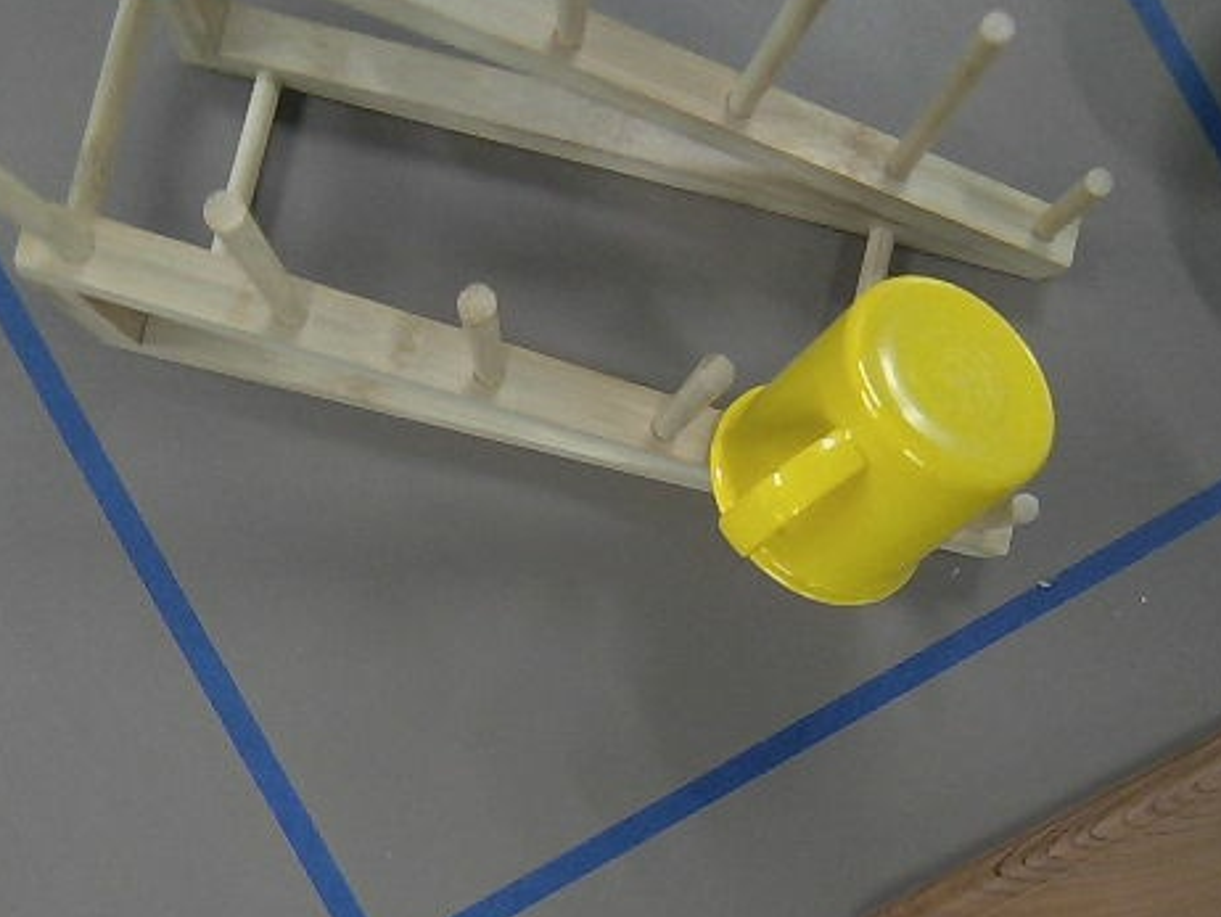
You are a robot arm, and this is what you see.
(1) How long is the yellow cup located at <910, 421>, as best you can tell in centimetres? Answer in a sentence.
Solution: I'd guess 9.5 centimetres.
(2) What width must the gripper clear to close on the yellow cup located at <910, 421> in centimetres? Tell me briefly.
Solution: Best guess: 6.3 centimetres.
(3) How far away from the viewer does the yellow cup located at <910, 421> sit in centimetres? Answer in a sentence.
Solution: It's about 30.9 centimetres away.
